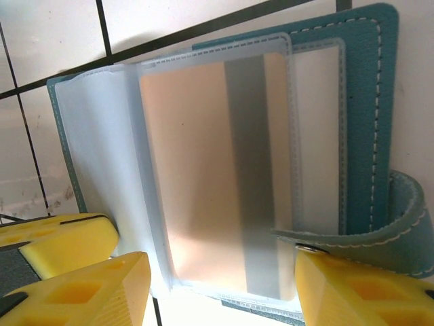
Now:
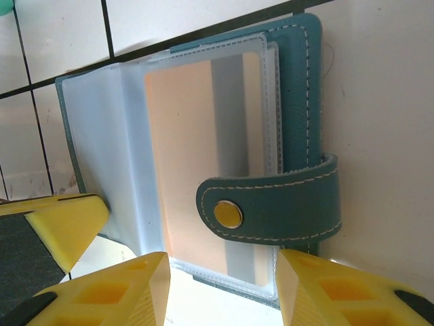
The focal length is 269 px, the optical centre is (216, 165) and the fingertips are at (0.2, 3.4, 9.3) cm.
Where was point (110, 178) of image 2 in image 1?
[113, 195]
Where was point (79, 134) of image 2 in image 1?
[76, 143]
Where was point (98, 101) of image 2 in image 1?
[96, 106]
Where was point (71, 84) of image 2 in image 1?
[65, 87]
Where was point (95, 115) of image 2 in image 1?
[93, 122]
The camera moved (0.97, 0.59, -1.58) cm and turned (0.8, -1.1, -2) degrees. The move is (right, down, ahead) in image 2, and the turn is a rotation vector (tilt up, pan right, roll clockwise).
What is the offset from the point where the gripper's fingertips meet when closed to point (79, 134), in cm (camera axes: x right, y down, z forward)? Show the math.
Same point in image 1: (76, 143)
Lens distortion: small
Corrected for the turn = (76, 143) rotated by (-0.8, 1.1, 2) degrees = (83, 142)
Parallax in y = 142 − 134 = 8 px, too small to triangulate
Depth ≈ 15.4 cm
Right of the camera ≈ -8.0 cm
Down from the camera ≈ -1.8 cm
Offset = (right, down, depth) − fingertips = (-8.0, -1.8, 15.4) − (0.2, 3.4, 9.3) = (-8.2, -5.2, 6.1) cm
Between the fingers? no
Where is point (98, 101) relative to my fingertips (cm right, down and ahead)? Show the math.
Same point in image 1: (96, 106)
Lens distortion: small
Corrected for the turn = (96, 106) rotated by (-0.8, 1.1, 2) degrees = (105, 106)
Parallax in x = 105 − 98 = 7 px, too small to triangulate
Depth ≈ 13.3 cm
Right of the camera = (x − centre x) × depth ÷ focal length = (98 − 216) × 13.3 ÷ 269 = -5.8 cm
Down from the camera = (y − centre y) × depth ÷ focal length = (101 − 165) × 13.3 ÷ 269 = -3.2 cm
Offset = (right, down, depth) − fingertips = (-5.8, -3.2, 13.3) − (0.2, 3.4, 9.3) = (-6.0, -6.6, 4.0) cm
Between the fingers? no
